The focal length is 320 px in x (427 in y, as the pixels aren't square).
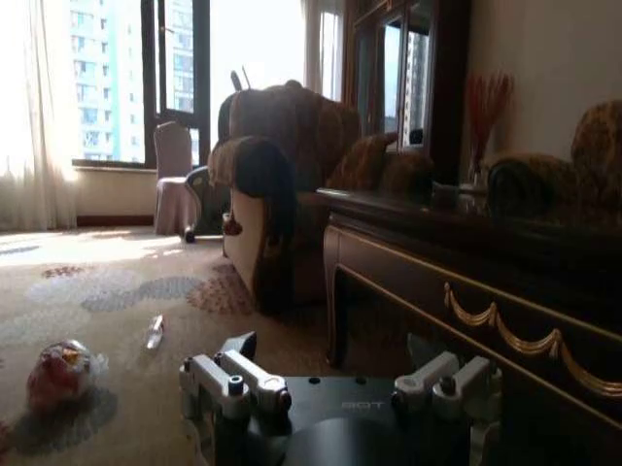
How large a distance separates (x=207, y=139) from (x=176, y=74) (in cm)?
62.3

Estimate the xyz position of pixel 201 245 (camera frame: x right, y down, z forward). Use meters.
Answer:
(-1.015, 0.029, 2.852)

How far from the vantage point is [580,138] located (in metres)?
1.930

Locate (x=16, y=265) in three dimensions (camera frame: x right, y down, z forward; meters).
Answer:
(-1.927, 0.118, 2.039)

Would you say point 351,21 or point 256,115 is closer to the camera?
point 256,115

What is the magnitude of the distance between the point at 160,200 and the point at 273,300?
2.090m

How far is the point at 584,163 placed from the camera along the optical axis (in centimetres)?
188.5

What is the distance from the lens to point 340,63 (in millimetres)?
4134

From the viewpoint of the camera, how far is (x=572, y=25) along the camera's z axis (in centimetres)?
219.3

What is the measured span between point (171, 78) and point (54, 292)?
248.4cm

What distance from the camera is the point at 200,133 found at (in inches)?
149.45

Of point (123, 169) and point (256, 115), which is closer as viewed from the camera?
point (256, 115)

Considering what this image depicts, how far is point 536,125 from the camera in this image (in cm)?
243.1

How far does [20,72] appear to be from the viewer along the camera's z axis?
2.925 m

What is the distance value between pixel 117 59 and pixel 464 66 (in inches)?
139.66

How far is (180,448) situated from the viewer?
817 mm

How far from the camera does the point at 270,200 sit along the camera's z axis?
1.533m

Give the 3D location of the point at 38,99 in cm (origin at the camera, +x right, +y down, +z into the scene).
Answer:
(-261.1, -100.6, 298.3)

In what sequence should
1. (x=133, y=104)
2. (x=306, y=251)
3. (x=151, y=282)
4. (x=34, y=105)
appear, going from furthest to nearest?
(x=133, y=104), (x=34, y=105), (x=151, y=282), (x=306, y=251)

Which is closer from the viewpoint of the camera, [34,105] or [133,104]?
[34,105]

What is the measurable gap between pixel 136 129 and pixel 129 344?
9.363ft

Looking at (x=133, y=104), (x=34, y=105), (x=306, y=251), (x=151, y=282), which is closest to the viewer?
(x=306, y=251)

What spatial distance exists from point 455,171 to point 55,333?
3.124 m
